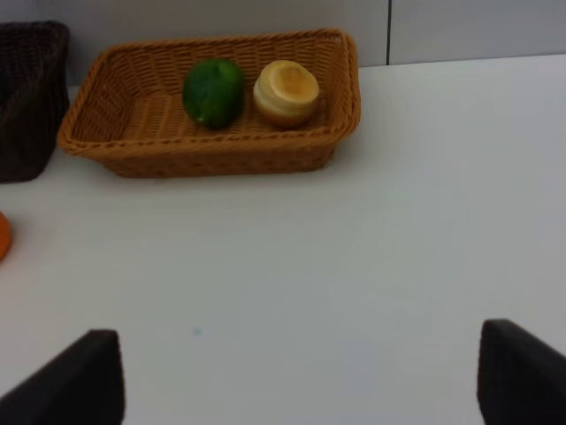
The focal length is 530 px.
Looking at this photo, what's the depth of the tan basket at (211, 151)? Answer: 19.4 inches.
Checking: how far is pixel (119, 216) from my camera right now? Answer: 21.1 inches.
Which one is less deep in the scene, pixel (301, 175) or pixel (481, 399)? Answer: Pixel (481, 399).
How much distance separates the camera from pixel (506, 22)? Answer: 24.2 inches.
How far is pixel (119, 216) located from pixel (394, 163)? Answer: 11.1 inches.
